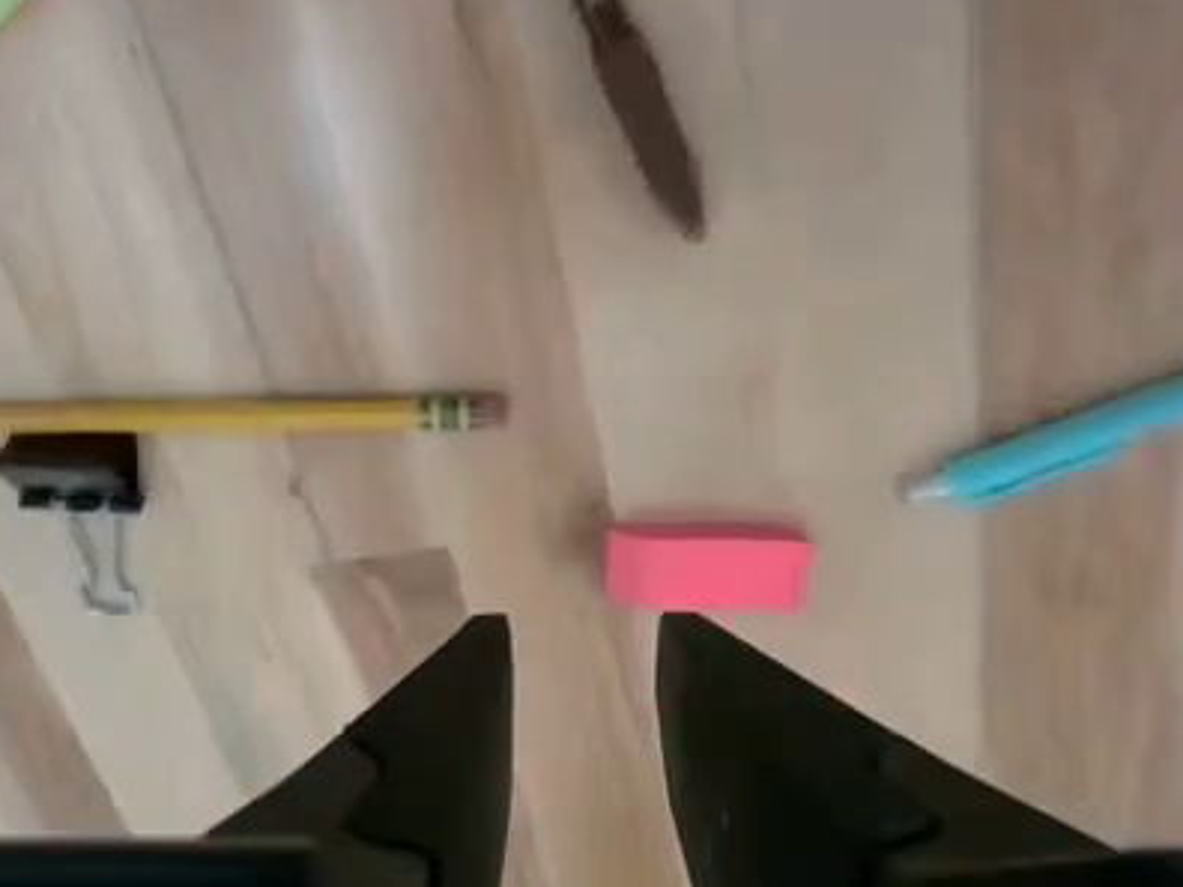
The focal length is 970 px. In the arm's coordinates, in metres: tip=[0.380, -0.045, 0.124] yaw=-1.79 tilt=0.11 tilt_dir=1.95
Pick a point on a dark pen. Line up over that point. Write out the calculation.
Dark pen: pixel (631, 82)
Spot straight below the gripper: (598, 357)
Gap right in the image ≈ 0.004 m
Gap up in the image ≈ 0.059 m
Image right, in the arm's axes = (cos(yaw), sin(yaw)) = (cos(-1.79), sin(-1.79)) = (-0.217, -0.976)
Image up, in the arm's axes = (-sin(yaw), cos(yaw)) = (0.976, -0.217)
Move = gap right · image right + gap up · image up = 0.004 · (-0.217, -0.976) + 0.059 · (0.976, -0.217) = (0.057, -0.017) m
Target = tip + move = (0.380, -0.045) + (0.057, -0.017) = (0.437, -0.062) m
Distance to move = √(0.057² + (-0.017)²) = 0.059 m
Lined up already (within 0.02 m)? 0.059 ≥ 0.02, so no
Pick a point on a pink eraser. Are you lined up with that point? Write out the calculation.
Pink eraser: pixel (709, 568)
Spot straight below the gripper: (598, 357)
Gap right in the image ≈ 0.029 m
Gap up in the image ≈ -0.054 m
Image right, in the arm's axes = (cos(yaw), sin(yaw)) = (cos(-1.79), sin(-1.79)) = (-0.217, -0.976)
Image up, in the arm's axes = (-sin(yaw), cos(yaw)) = (0.976, -0.217)
Move = gap right · image right + gap up · image up = 0.029 · (-0.217, -0.976) + (-0.054) · (0.976, -0.217) = (-0.059, -0.017) m
Target = tip + move = (0.380, -0.045) + (-0.059, -0.017) = (0.321, -0.062) m
Distance to move = √((-0.059)² + (-0.017)²) = 0.061 m
Lined up (within 0.02 m)? 0.061 ≥ 0.02, so no
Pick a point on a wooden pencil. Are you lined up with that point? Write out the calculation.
Wooden pencil: pixel (138, 413)
Spot straight below the gripper: (598, 357)
Gap right in the image ≈ -0.113 m
Gap up in the image ≈ -0.016 m
Image right, in the arm's axes = (cos(yaw), sin(yaw)) = (cos(-1.79), sin(-1.79)) = (-0.217, -0.976)
Image up, in the arm's axes = (-sin(yaw), cos(yaw)) = (0.976, -0.217)
Move = gap right · image right + gap up · image up = -0.113 · (-0.217, -0.976) + (-0.016) · (0.976, -0.217) = (0.009, 0.114) m
Target = tip + move = (0.380, -0.045) + (0.009, 0.114) = (0.389, 0.069) m
Distance to move = √(0.009² + 0.114²) = 0.114 m
Lined up (within 0.02 m)? 0.114 ≥ 0.02, so no
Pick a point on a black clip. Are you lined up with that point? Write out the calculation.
Black clip: pixel (76, 482)
Spot straight below the gripper: (598, 357)
Gap right in the image ≈ -0.133 m
Gap up in the image ≈ -0.035 m
Image right, in the arm's axes = (cos(yaw), sin(yaw)) = (cos(-1.79), sin(-1.79)) = (-0.217, -0.976)
Image up, in the arm's axes = (-sin(yaw), cos(yaw)) = (0.976, -0.217)
Move = gap right · image right + gap up · image up = -0.133 · (-0.217, -0.976) + (-0.035) · (0.976, -0.217) = (-0.005, 0.137) m
Target = tip + move = (0.380, -0.045) + (-0.005, 0.137) = (0.375, 0.092) m
Distance to move = √((-0.005)² + 0.137²) = 0.137 m
Lined up (within 0.02 m)? 0.137 ≥ 0.02, so no
